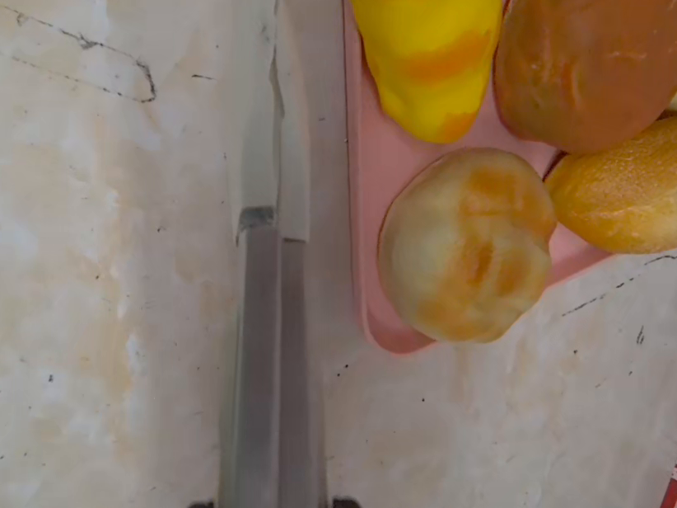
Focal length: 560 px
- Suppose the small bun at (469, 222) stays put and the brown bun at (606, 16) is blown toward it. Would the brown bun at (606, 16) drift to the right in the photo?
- No.
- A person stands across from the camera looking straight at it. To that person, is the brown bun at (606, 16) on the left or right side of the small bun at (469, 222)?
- Left.
